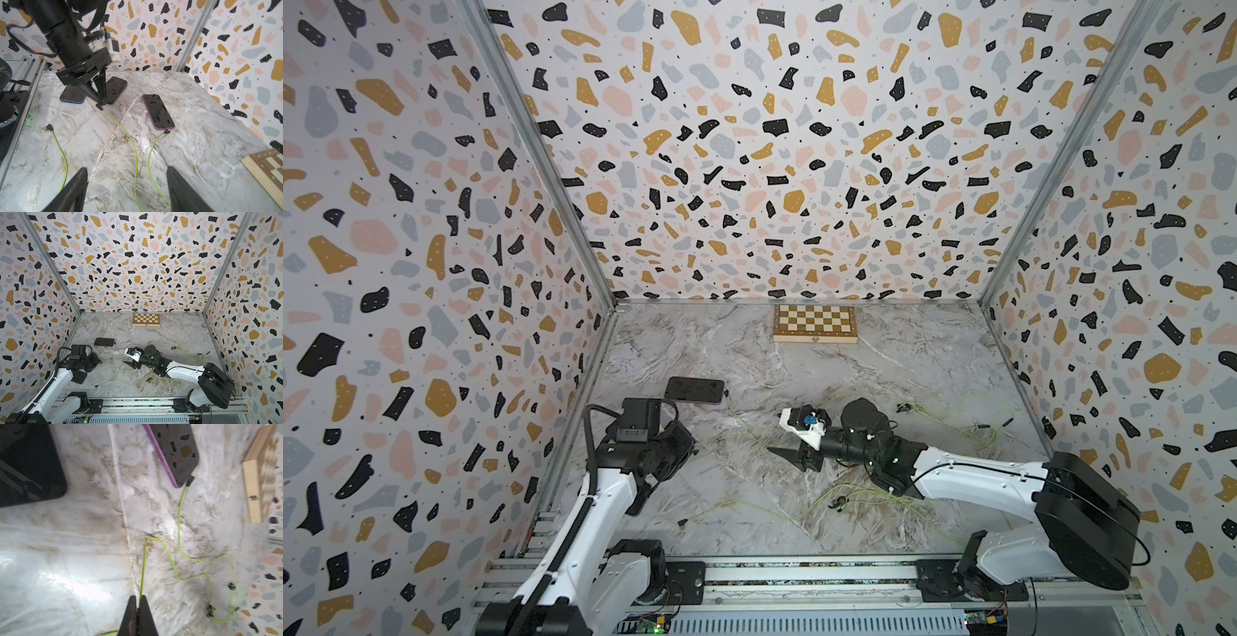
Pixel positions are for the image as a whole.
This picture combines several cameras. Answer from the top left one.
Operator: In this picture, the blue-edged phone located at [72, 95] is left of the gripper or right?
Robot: left
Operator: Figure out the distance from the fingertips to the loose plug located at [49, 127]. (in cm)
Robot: 27.9
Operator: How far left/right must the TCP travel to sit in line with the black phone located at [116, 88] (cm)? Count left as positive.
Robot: 4.6
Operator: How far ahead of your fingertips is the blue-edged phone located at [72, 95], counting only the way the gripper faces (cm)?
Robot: 29.2
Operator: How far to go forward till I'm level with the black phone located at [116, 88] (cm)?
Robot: 36.9
